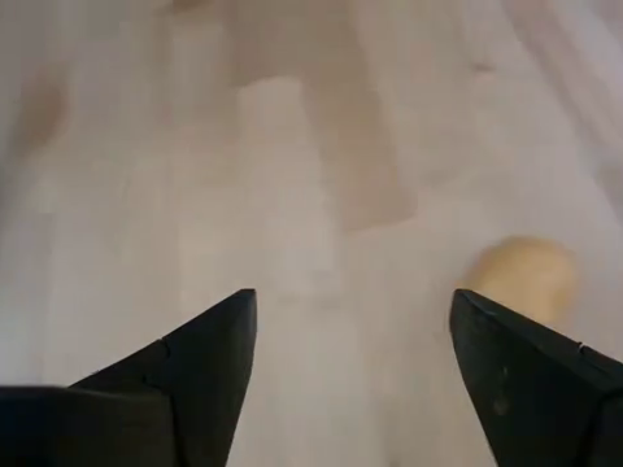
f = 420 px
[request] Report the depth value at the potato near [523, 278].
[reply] 6.6 in
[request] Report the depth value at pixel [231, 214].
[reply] 10.1 in
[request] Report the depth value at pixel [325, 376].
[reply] 8.2 in
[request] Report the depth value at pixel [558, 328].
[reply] 7.6 in
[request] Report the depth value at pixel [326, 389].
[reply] 8.1 in
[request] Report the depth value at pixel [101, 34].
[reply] 13.9 in
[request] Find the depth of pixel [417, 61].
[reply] 10.7 in
